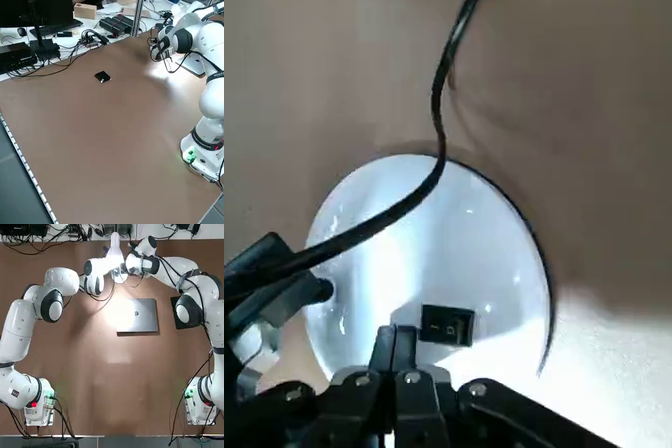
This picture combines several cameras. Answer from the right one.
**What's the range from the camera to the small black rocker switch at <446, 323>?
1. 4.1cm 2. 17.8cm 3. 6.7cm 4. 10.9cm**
2

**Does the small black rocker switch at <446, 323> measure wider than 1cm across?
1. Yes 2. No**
1

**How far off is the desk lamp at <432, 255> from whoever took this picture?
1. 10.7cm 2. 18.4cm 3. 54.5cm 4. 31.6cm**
2

